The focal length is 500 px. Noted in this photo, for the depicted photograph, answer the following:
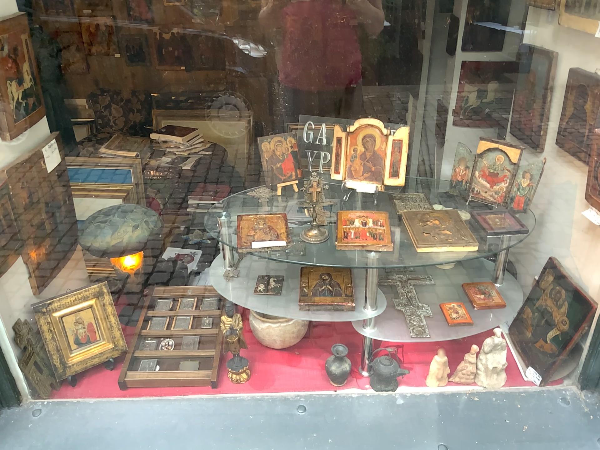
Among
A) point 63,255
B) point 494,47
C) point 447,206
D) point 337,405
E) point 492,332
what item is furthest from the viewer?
point 63,255

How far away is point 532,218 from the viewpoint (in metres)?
1.45

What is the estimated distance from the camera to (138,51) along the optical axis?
2.94 ft

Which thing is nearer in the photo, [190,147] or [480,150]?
[190,147]

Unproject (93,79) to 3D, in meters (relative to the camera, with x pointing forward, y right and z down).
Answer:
(0.92, -0.37, -0.27)

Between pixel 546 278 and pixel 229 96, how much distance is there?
101 cm

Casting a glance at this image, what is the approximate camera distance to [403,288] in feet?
4.85

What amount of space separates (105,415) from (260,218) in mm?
627

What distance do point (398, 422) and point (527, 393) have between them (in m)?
0.35

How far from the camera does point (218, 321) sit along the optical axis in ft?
5.12

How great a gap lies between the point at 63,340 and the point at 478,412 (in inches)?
43.5

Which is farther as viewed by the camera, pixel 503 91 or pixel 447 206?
pixel 447 206

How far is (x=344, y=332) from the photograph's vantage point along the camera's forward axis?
60.7 inches

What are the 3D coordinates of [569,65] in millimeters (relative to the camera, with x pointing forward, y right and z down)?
(1293, 712, -414)

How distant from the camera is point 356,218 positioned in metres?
1.29

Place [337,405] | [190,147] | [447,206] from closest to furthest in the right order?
[190,147]
[447,206]
[337,405]

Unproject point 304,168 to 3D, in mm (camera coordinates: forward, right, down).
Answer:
(1032, 20, -117)

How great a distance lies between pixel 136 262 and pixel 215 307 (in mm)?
310

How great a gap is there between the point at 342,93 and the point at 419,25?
176 millimetres

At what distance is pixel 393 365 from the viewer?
54.7 inches

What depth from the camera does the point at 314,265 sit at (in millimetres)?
1223

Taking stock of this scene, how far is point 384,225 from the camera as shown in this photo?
49.9 inches

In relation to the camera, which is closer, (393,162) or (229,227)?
(393,162)
